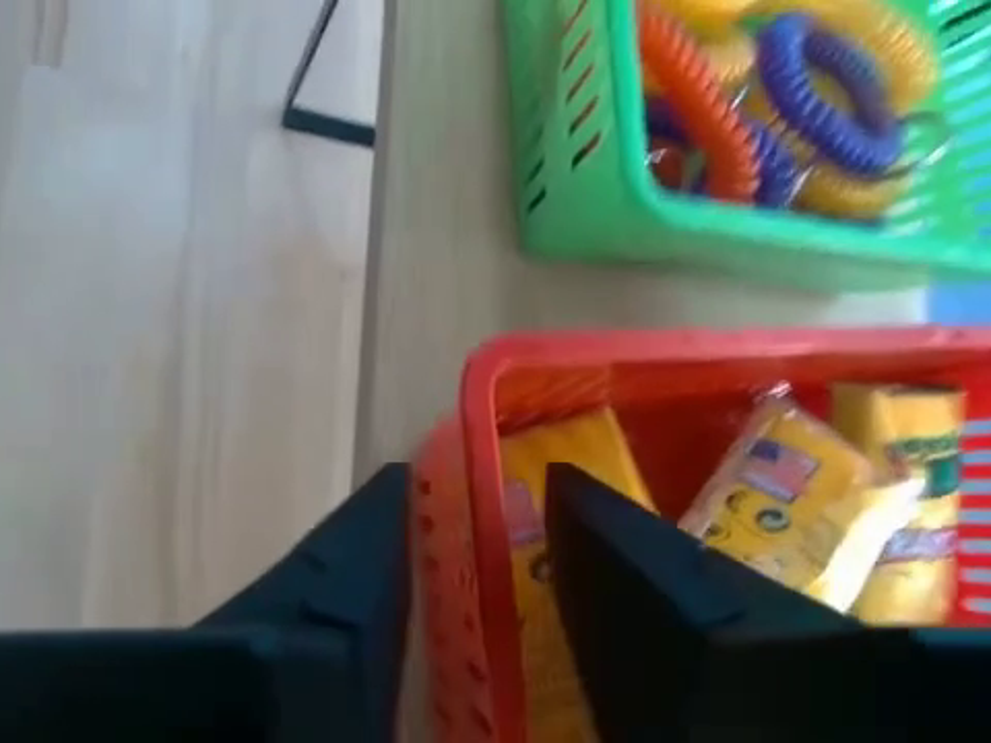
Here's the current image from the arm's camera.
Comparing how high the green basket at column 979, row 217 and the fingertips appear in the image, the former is higher.
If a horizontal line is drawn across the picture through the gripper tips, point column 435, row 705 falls below it.
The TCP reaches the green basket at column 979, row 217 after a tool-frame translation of 156 millimetres right, 29 millimetres up and 108 millimetres forward.
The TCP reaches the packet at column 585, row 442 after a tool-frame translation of 16 millimetres right, 5 millimetres up and 6 millimetres forward.
